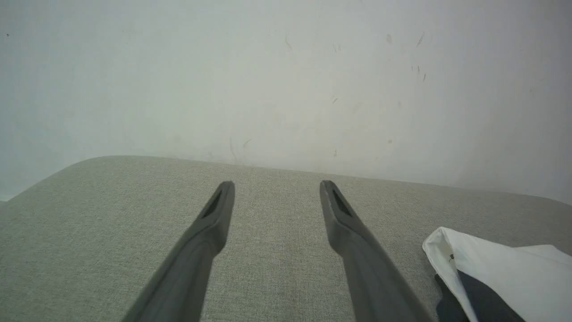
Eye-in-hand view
Operator: closest to cam between point (323, 130) and point (371, 201)?
Robot: point (371, 201)
Operator: how far away is point (52, 36) from the camera in this shot
Robot: approx. 44.1 cm
Operator: Estimate depth: point (361, 13).
Robot: approx. 40.4 cm
Operator: From the camera, how far is point (79, 272)?
Robot: approx. 19.8 cm
Operator: Please identify which of point (462, 121) and point (503, 48) is nearest the camera.
Robot: point (503, 48)
Operator: I want to know how far point (371, 201) is from point (79, 272).
Robot: approx. 36.0 cm
